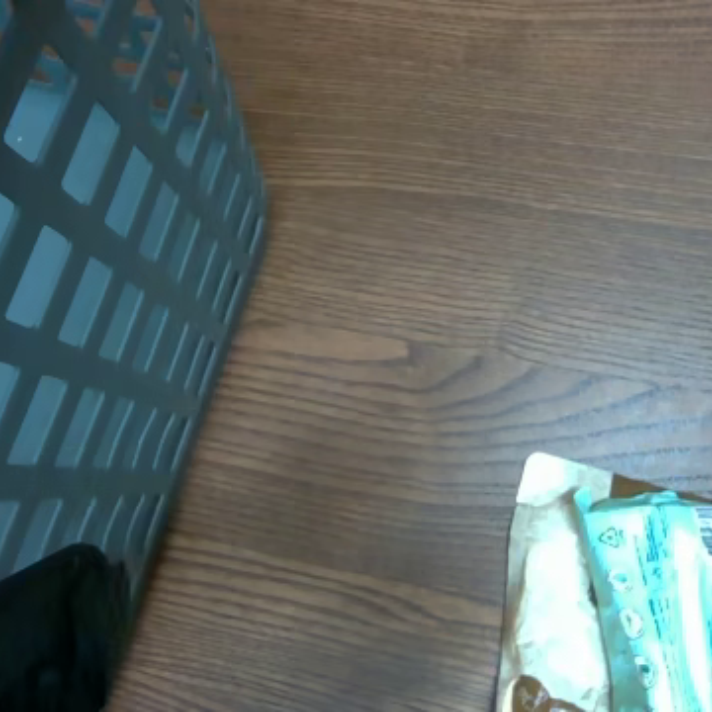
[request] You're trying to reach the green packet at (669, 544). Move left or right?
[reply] right
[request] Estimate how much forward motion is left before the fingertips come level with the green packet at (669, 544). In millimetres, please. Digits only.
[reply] 149
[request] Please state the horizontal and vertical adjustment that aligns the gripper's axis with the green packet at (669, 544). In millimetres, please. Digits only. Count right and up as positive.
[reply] (109, -128)
